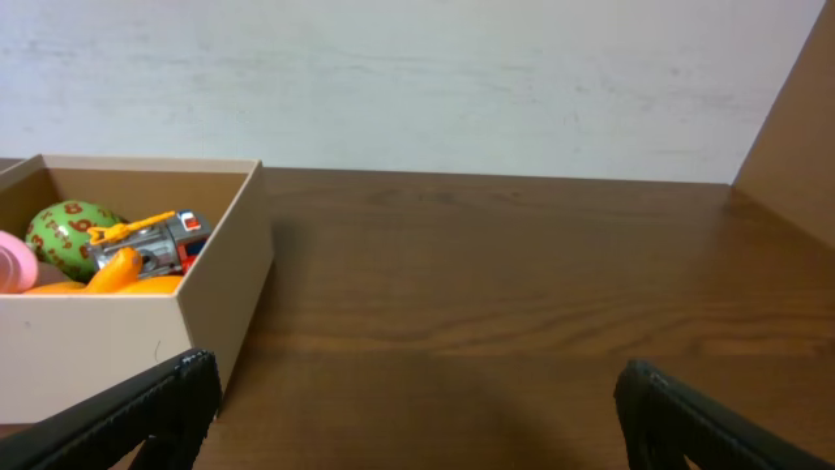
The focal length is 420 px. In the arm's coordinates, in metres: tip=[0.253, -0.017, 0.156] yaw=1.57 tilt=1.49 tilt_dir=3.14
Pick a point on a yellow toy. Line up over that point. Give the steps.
Yellow toy: at (118, 278)
Spot straight below the gripper: below the image
Offset right in the image ≈ -0.196 m
Offset up in the image ≈ 0.162 m
Image right, in the arm's axes = (cos(yaw), sin(yaw)) = (cos(1.57), sin(1.57)) = (0.001, 1.000)
Image up, in the arm's axes = (-sin(yaw), cos(yaw)) = (-1.000, 0.001)
Move = offset right × image right + offset up × image up = -0.196 × (0.001, 1.000) + 0.162 × (-1.000, 0.001) = (-0.162, -0.196) m
New position = tip + move = (0.253, -0.017) + (-0.162, -0.196) = (0.091, -0.213) m
Length of the move = √((-0.162)² + (-0.196)²) = 0.254 m
Lined up already (within 0.02 m)? 0.254 ≥ 0.02, so no
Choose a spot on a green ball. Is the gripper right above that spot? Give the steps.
Green ball: at (56, 233)
Spot straight below the gripper: below the image
Offset right in the image ≈ -0.276 m
Offset up in the image ≈ 0.216 m
Image right, in the arm's axes = (cos(yaw), sin(yaw)) = (cos(1.57), sin(1.57)) = (0.001, 1.000)
Image up, in the arm's axes = (-sin(yaw), cos(yaw)) = (-1.000, 0.001)
Move = offset right × image right + offset up × image up = -0.276 × (0.001, 1.000) + 0.216 × (-1.000, 0.001) = (-0.216, -0.276) m
New position = tip + move = (0.253, -0.017) + (-0.216, -0.276) = (0.037, -0.293) m
Length of the move = √((-0.216)² + (-0.276)²) = 0.350 m
Lined up (within 0.02 m)? 0.350 ≥ 0.02, so no
